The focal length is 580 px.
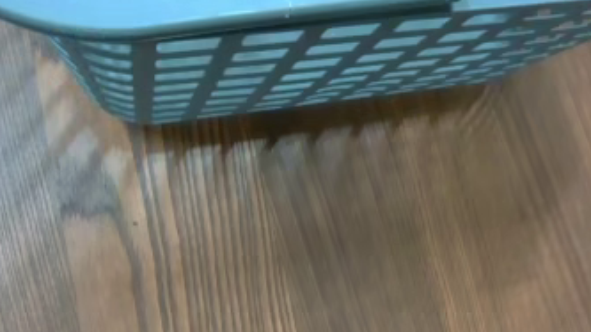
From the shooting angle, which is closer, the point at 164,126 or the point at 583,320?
the point at 164,126

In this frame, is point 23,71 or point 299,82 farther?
point 23,71

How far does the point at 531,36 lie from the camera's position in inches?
12.50

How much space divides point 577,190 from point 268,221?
0.957ft

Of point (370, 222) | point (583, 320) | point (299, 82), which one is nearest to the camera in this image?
point (299, 82)

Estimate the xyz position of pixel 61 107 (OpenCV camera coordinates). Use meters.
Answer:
(-0.175, -0.044, 0.425)

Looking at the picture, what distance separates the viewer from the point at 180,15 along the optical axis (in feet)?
0.544

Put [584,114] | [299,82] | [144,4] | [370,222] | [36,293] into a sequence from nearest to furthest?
1. [144,4]
2. [299,82]
3. [36,293]
4. [370,222]
5. [584,114]

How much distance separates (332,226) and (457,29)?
0.733ft

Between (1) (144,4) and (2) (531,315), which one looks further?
(2) (531,315)

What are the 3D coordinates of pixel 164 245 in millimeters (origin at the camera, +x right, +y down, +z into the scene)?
(-98, 59, 423)

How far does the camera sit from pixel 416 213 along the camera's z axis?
48.3 cm

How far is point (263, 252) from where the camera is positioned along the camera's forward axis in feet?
1.450

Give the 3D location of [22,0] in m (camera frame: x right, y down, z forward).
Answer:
(-0.074, -0.045, 0.155)

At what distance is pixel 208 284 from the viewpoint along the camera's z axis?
42.6 centimetres

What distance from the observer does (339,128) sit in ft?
1.579

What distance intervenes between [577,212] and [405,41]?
1.080ft

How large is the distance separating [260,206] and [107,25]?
29.9 centimetres

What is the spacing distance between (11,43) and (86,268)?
17.8cm

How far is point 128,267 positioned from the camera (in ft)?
1.357

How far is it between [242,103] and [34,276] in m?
0.189

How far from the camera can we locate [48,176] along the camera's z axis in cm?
41.2

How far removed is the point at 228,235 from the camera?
1.435 ft
